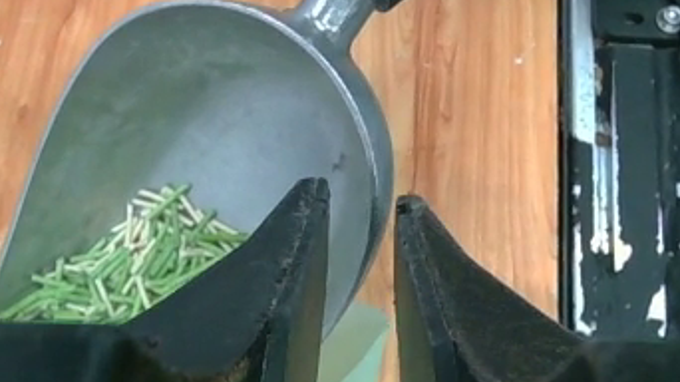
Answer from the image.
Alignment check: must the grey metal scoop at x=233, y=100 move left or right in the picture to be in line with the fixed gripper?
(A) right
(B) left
(A)
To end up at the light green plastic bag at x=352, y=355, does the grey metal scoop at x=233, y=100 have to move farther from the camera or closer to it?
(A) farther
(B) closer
(A)
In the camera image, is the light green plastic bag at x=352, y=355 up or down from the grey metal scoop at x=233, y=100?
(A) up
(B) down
(B)
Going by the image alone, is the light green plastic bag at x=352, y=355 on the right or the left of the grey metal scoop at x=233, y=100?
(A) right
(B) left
(A)
